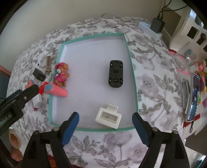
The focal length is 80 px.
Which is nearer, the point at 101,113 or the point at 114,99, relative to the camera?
the point at 101,113

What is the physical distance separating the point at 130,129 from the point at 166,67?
233mm

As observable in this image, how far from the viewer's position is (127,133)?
0.573 feet

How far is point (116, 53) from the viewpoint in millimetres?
230

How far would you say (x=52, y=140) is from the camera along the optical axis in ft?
0.162

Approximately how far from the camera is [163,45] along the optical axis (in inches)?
9.02

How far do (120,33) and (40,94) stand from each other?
14.12 inches

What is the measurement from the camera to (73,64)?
237 millimetres

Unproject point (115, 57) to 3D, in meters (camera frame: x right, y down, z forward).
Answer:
(0.033, -0.101, 0.226)

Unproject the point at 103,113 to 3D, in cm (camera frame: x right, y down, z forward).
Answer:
(-0.3, 4.9, 17.1)

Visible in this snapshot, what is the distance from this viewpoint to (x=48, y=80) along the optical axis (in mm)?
241

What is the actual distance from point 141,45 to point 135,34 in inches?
2.86

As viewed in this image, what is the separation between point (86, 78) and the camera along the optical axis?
0.219 meters

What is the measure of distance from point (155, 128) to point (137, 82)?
0.157 meters

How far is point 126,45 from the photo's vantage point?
209 millimetres

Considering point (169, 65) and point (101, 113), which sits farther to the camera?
point (169, 65)

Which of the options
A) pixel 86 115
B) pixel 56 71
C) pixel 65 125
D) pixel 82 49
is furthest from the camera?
pixel 82 49
